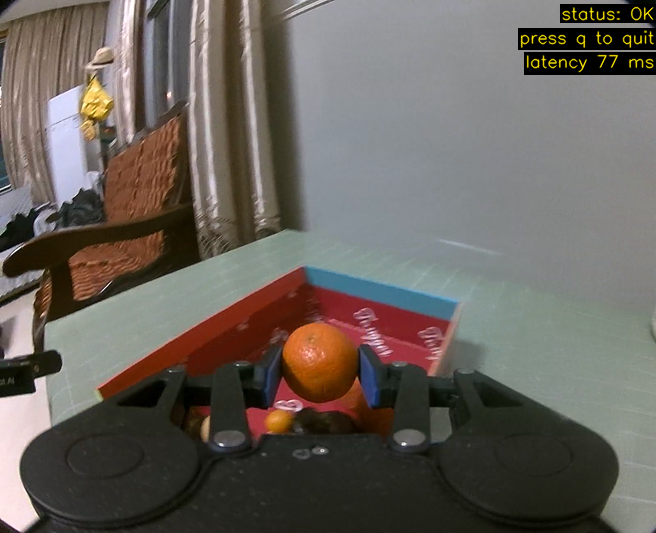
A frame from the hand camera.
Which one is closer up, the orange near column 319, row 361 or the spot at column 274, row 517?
The spot at column 274, row 517
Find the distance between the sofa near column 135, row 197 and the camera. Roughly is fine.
Around 42 inches
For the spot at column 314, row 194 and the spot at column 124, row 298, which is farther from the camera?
The spot at column 314, row 194
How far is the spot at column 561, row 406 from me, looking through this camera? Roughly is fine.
Around 7 inches
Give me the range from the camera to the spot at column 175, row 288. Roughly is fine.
Around 17 inches
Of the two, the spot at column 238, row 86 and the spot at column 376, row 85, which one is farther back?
The spot at column 238, row 86
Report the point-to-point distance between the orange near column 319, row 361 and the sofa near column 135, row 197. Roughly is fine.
Around 51 inches
